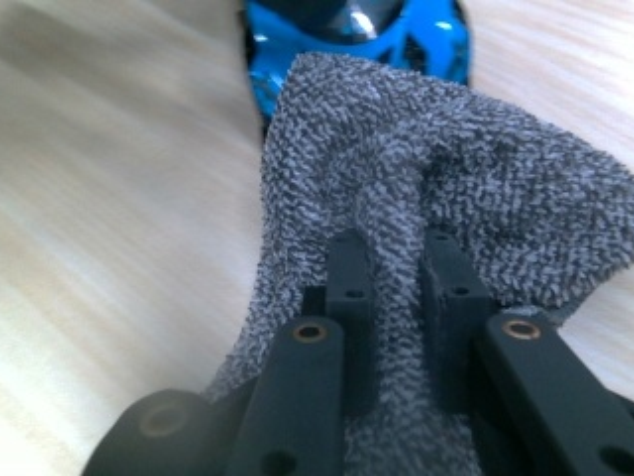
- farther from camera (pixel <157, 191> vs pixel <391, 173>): pixel <157, 191>
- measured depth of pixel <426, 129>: 9.1 cm
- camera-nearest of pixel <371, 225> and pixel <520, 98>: pixel <371, 225>
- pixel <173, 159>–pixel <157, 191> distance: 1.2 cm
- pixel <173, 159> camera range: 14.2 cm
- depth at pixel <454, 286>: 7.2 cm
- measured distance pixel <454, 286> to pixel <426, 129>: 3.7 cm
